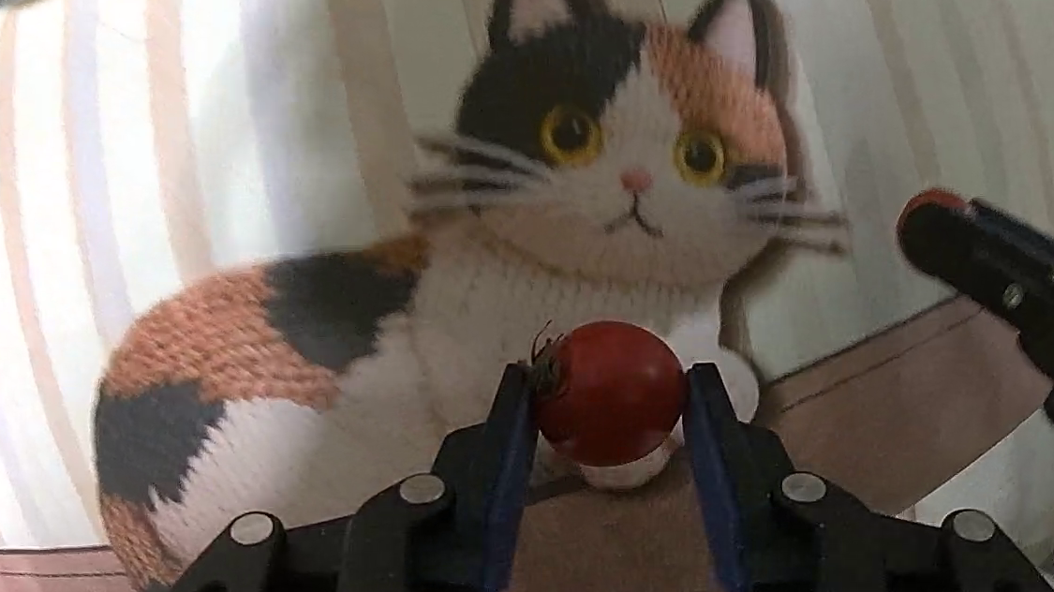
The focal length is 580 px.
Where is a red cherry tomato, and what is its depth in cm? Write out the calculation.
Location: (610, 385)
Edges: (534, 397), (687, 389)
Apparent size = sqrt((687 - 534)^2 + (397 - 389)^2) = 153 px
Physical size: about 2.9 cm
Depth = focal length * physical size / apparent size = 580 * 2.9 / 153 = 11.0 cm
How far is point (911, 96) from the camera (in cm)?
18.9
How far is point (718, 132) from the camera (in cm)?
16.9
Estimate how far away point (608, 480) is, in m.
0.159
